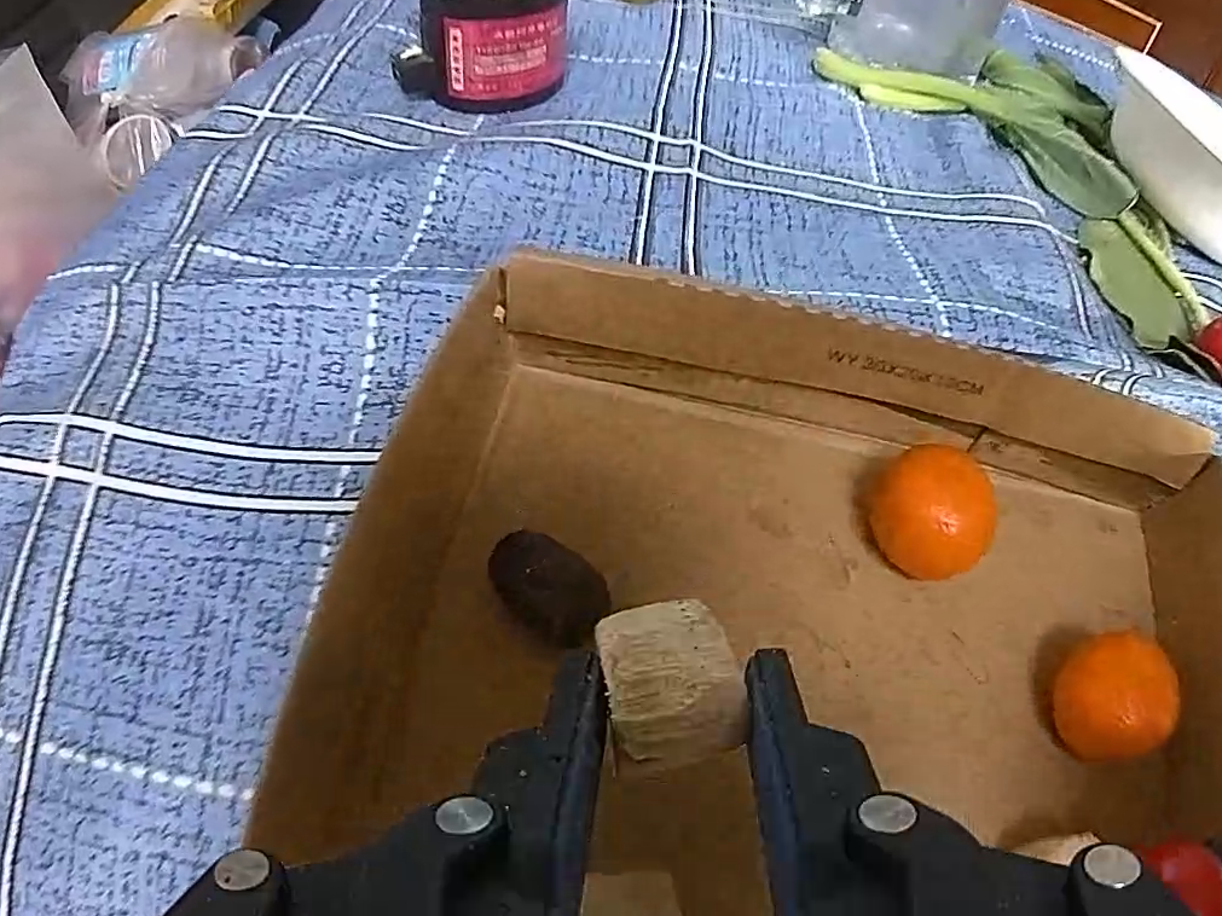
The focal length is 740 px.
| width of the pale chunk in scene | 0.8in |
